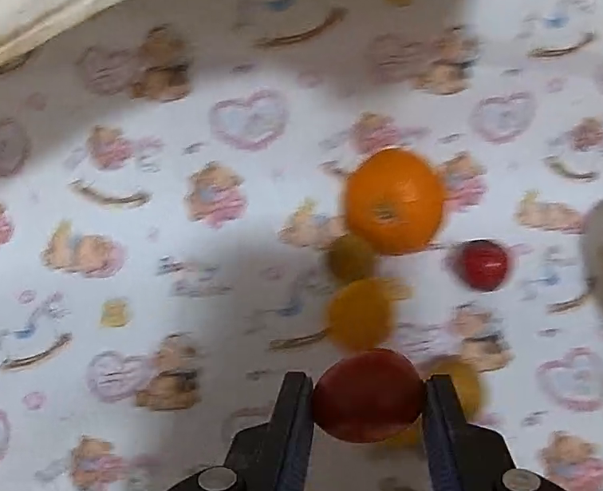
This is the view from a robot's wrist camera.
Looking at this photo, what's the depth of the surface at (x=482, y=466)? 7.6 centimeters
The surface at (x=377, y=452) closer than the surface at (x=577, y=57)? Write 1 for yes and 0 for no. 1
I want to know how far the surface at (x=285, y=189) is from the camera. 25.2 centimeters
Depth to the surface at (x=363, y=294), please. 19.4 centimeters
What's the length of the vector from the surface at (x=577, y=57) to the surface at (x=377, y=452)? 21.6 centimeters
distance from camera to the surface at (x=299, y=210)? 25.5 centimeters
camera to the surface at (x=13, y=196) distance pls 22.9 centimeters
Q: distance between the surface at (x=299, y=210) and the surface at (x=482, y=466)? 19.0 centimeters
